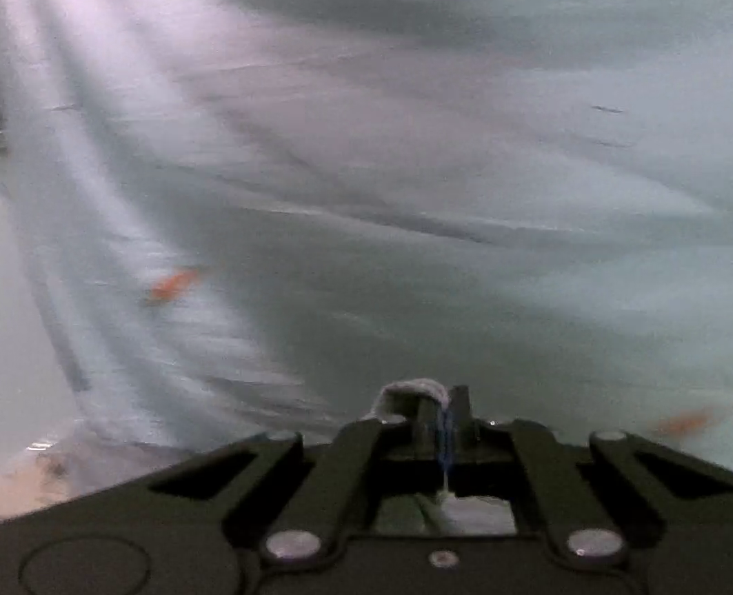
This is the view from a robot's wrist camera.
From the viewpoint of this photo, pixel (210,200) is 42.4 cm away.
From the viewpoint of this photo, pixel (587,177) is 30.3 cm away.
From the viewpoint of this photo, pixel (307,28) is 36.0 cm away.
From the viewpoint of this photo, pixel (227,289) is 46.1 cm away.
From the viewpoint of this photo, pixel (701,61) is 25.9 cm away.
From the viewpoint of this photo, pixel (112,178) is 49.2 cm away.
